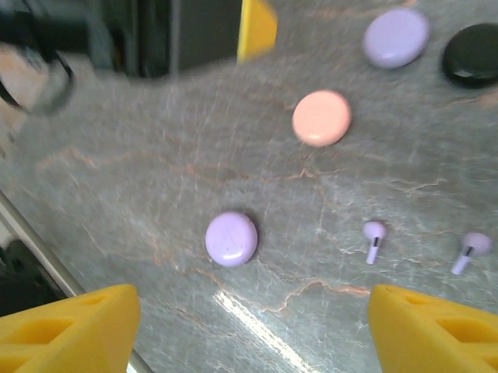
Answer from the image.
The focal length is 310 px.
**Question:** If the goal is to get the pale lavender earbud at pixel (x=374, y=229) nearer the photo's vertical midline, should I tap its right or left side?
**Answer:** right

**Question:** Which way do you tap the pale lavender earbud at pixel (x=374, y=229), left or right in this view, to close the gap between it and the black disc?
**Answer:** right

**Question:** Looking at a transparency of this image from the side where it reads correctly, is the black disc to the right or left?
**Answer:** right

